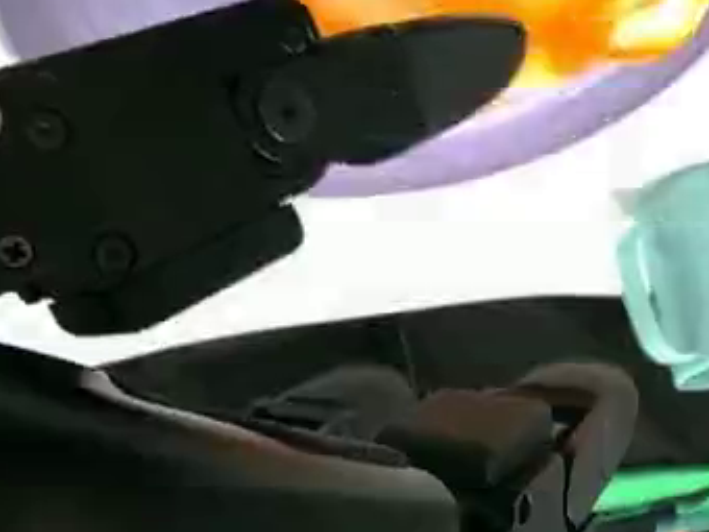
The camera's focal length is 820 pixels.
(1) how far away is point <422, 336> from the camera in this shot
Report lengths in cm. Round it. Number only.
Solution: 80
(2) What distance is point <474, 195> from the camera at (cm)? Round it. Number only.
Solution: 37
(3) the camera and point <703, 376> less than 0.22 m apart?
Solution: no
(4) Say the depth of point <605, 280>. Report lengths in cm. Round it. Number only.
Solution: 51
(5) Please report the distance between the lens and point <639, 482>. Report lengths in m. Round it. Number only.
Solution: 0.84
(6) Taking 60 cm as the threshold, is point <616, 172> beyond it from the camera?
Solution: no
